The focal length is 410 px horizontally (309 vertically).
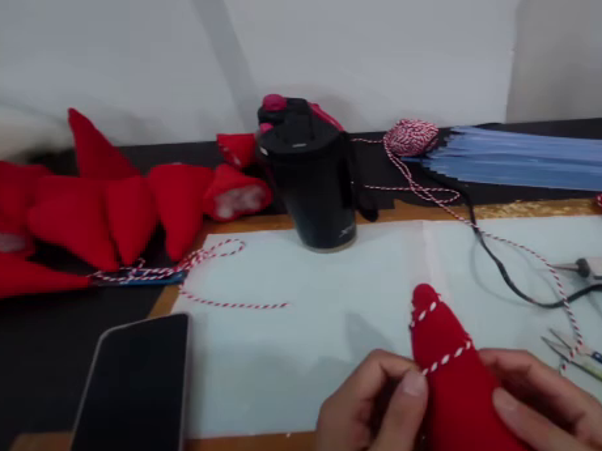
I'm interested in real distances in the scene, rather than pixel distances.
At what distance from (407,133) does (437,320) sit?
0.415m

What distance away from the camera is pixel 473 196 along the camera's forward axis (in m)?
0.518

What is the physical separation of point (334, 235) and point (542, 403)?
10.49 inches

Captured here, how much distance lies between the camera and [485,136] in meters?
0.613

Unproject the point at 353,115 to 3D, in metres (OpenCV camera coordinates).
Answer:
(0.088, -0.253, 0.688)

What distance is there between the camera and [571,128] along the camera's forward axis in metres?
0.811

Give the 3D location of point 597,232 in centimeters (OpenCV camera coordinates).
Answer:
(32.5, 1.4, 42.2)

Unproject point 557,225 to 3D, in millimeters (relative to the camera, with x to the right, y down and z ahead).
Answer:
(293, 4, 445)

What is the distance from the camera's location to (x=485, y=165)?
1.837 ft

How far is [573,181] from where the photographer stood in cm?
49.9

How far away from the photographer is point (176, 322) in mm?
439

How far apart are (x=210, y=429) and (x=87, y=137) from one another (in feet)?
1.635

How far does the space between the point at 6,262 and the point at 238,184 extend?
267mm

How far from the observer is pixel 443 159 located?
23.07 inches

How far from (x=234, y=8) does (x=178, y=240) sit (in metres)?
0.432

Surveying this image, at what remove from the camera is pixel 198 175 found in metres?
0.566

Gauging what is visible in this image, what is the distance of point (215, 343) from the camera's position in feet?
1.414
